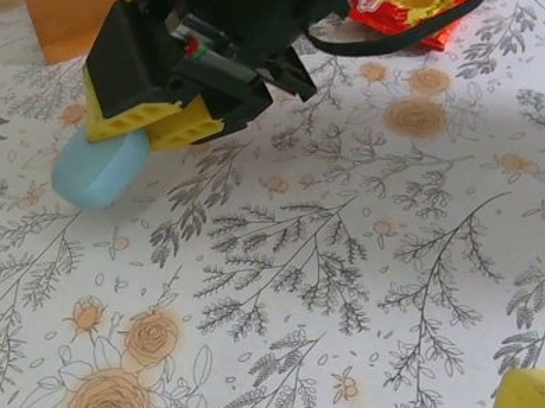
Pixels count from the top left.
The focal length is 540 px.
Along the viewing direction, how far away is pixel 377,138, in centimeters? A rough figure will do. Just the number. 36
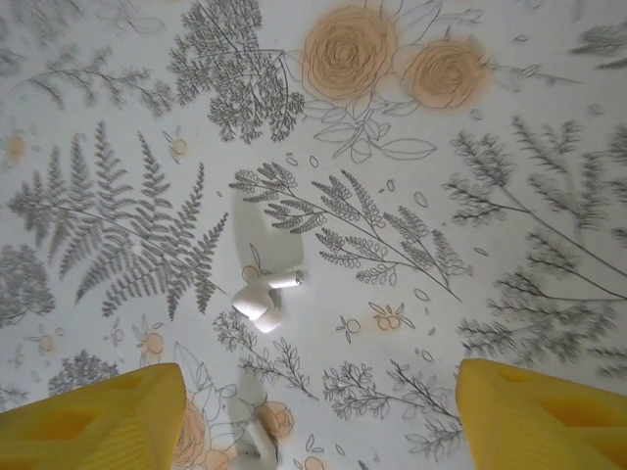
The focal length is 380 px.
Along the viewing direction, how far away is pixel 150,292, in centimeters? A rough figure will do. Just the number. 20
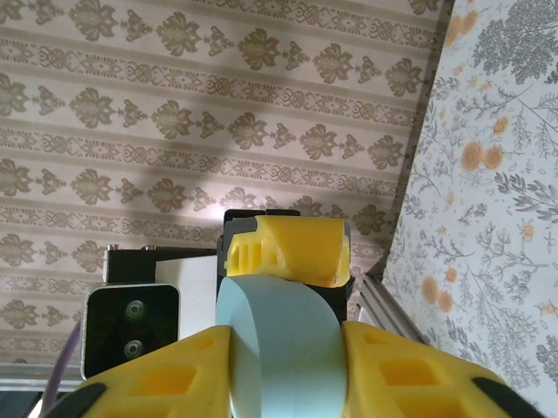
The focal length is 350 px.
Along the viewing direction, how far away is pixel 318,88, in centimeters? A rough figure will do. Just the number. 63
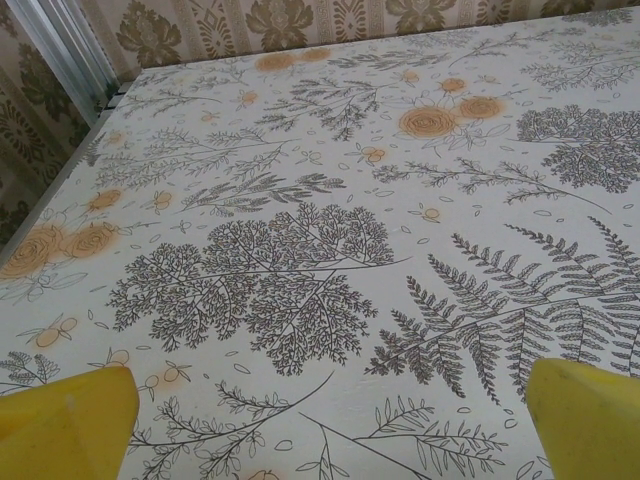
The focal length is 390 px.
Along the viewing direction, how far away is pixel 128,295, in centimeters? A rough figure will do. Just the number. 21
